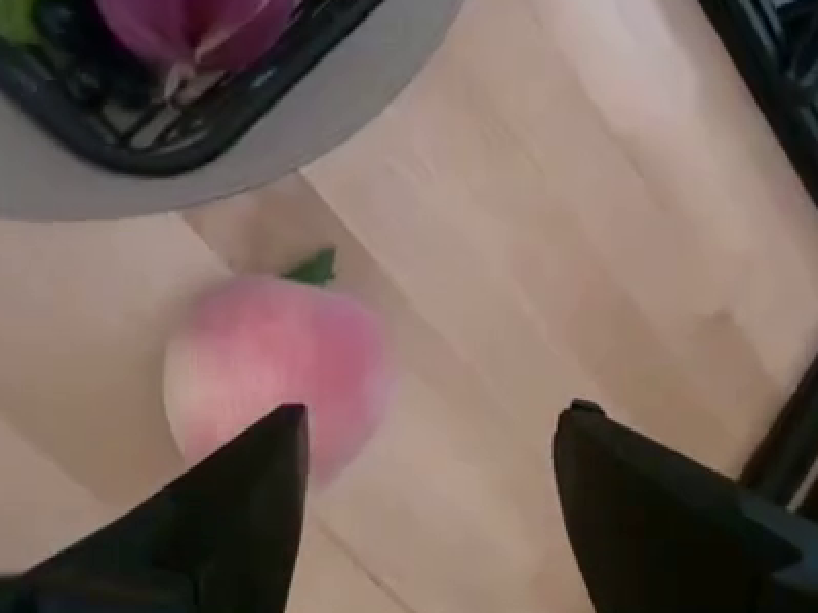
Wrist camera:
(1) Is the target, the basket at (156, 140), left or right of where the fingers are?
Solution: left
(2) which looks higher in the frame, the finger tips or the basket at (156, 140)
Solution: the basket at (156, 140)
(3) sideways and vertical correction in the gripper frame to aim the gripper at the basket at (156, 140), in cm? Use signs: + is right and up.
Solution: [-9.1, 3.2]
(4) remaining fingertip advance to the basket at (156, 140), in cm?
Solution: 14.6
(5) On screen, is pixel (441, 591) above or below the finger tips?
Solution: below
